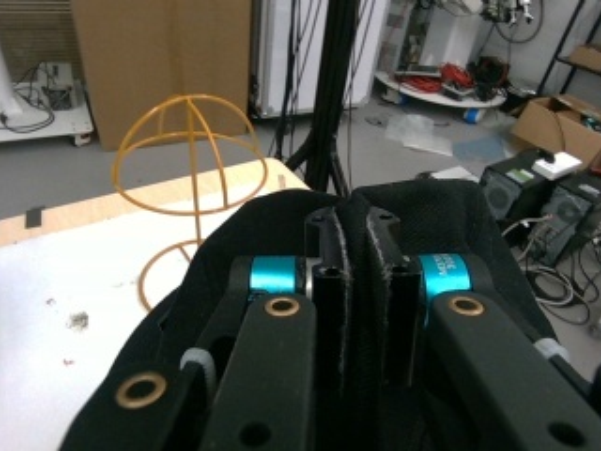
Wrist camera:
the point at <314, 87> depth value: 2231 mm.
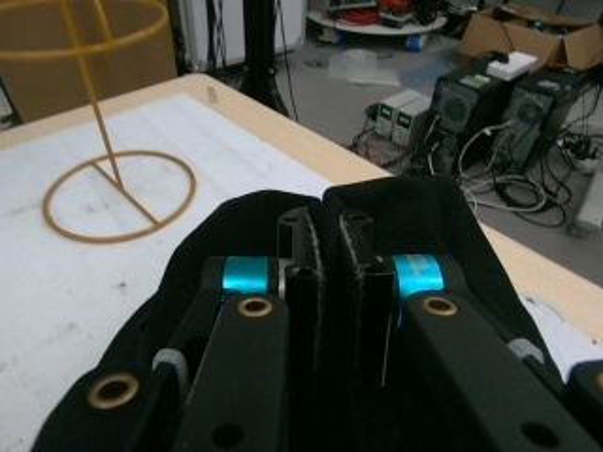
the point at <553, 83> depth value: 1499 mm.
